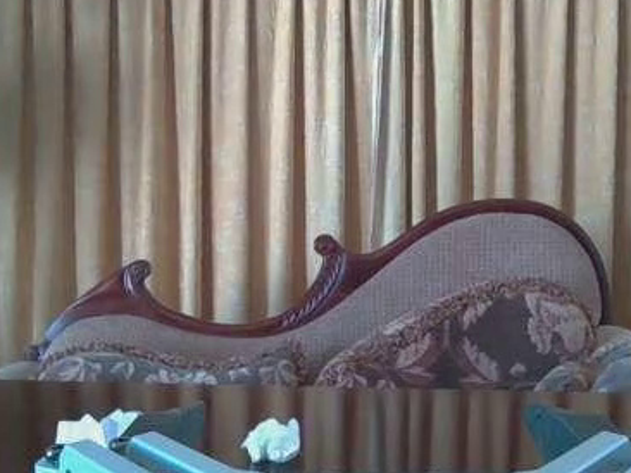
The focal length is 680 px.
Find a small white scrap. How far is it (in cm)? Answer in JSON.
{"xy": [274, 441], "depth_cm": 53.5}
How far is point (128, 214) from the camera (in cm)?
256.1
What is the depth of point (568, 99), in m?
2.489
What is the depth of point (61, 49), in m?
2.530
